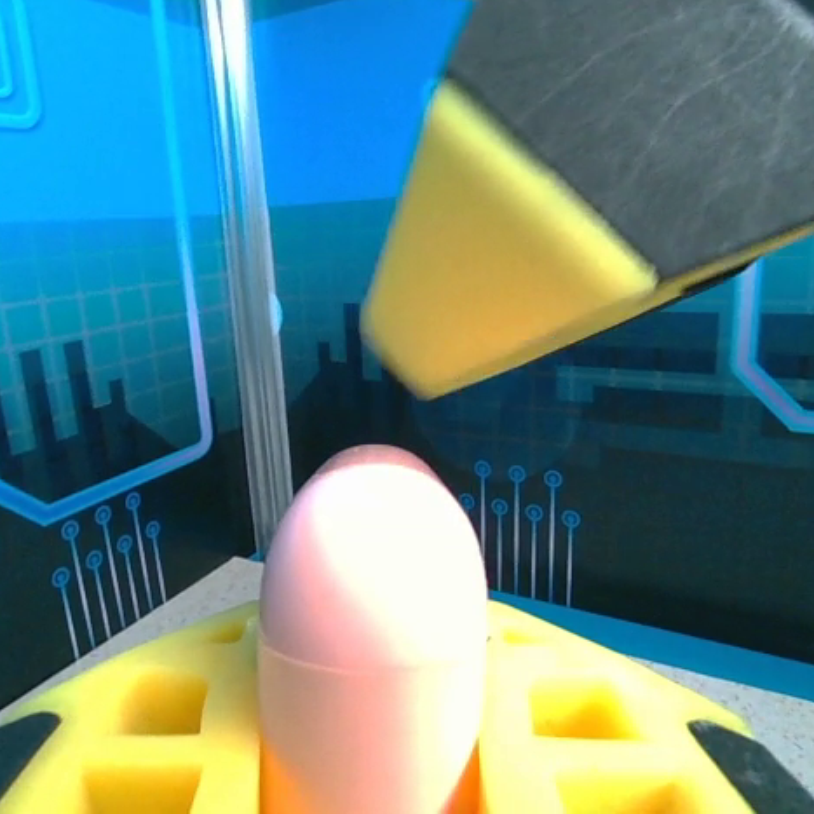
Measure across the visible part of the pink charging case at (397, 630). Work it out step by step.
Real size ~ 2.0 cm
Opposite edges: (260, 630), (485, 630)
Size in the image = 485 - 260 = 225 px
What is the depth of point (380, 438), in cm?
76.1
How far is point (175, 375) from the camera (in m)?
0.720
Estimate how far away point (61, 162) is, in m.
0.593
